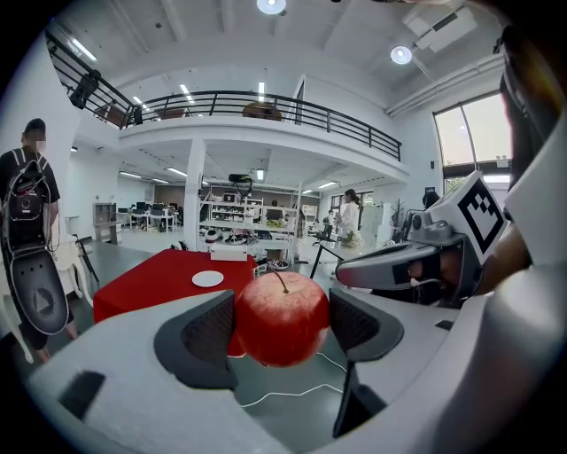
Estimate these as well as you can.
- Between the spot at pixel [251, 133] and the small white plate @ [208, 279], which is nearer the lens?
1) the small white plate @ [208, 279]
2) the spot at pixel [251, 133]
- 1) the small white plate @ [208, 279]
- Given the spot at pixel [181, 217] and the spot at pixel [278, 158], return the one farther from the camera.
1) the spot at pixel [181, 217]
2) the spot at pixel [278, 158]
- 1) the spot at pixel [181, 217]
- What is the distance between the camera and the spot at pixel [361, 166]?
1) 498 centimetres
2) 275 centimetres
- 2) 275 centimetres
